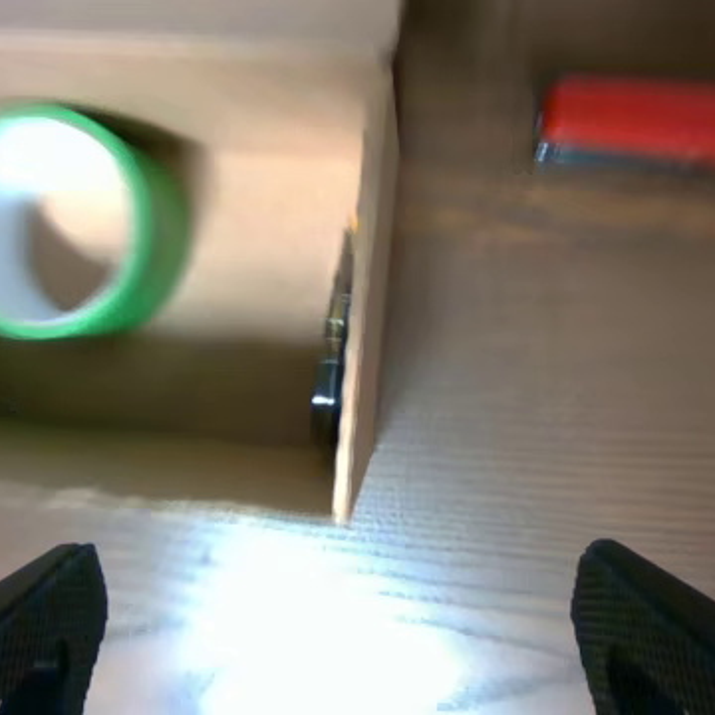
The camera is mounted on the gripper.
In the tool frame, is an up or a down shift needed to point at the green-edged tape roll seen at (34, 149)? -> Go up.
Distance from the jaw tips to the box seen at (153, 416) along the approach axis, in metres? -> Something like 0.189 metres.
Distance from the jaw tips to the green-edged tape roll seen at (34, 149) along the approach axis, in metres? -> Something like 0.205 metres.
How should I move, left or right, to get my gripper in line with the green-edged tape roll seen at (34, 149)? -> My answer: left.
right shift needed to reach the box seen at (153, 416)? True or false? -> false
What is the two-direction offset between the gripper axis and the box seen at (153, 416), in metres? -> Move 0.086 metres left and 0.080 metres down.
